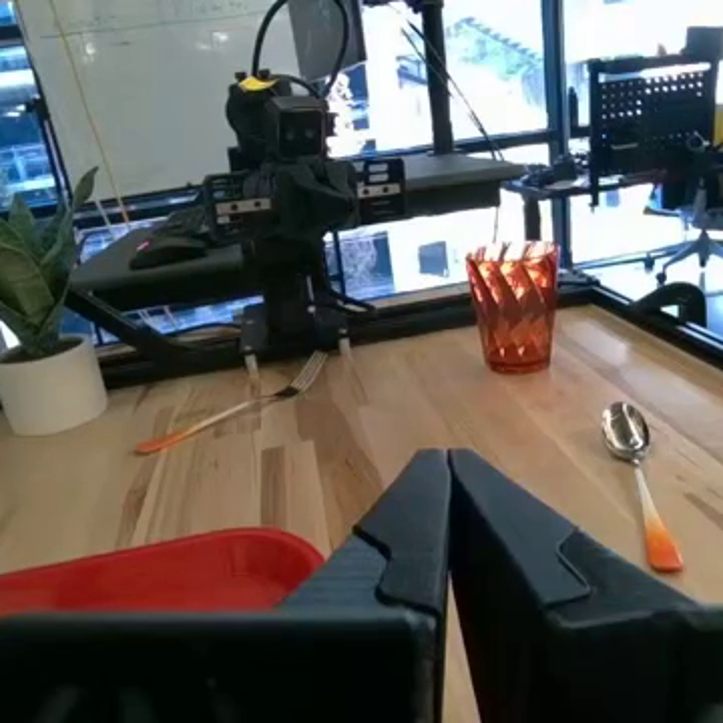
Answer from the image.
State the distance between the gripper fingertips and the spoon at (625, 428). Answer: 0.406 metres, roughly.
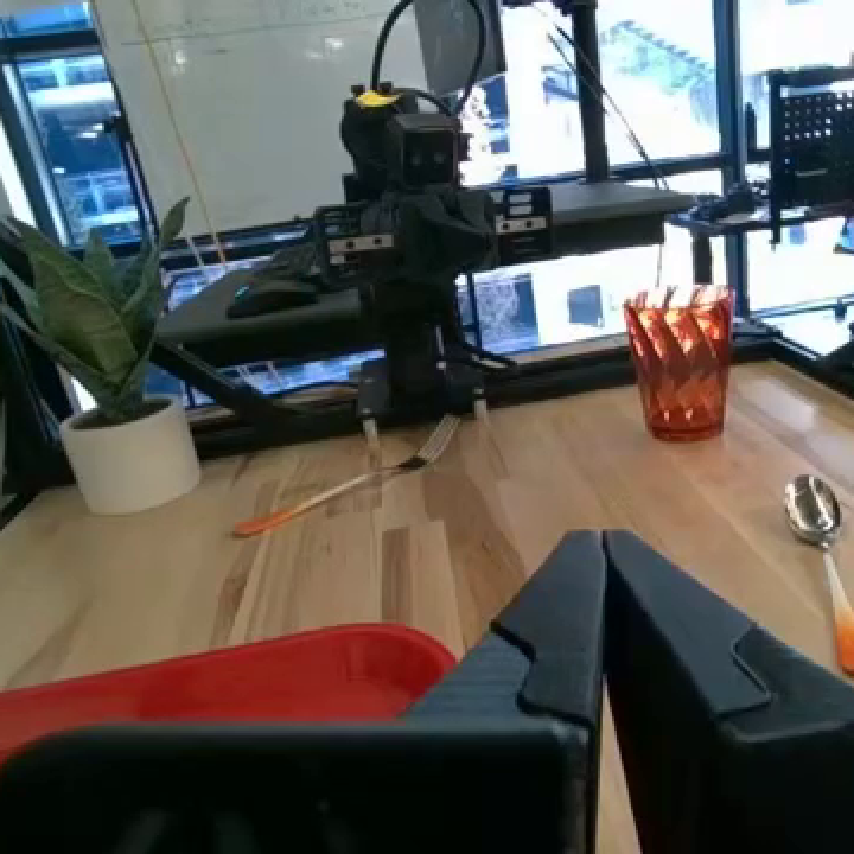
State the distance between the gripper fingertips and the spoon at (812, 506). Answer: 0.406 metres, roughly.
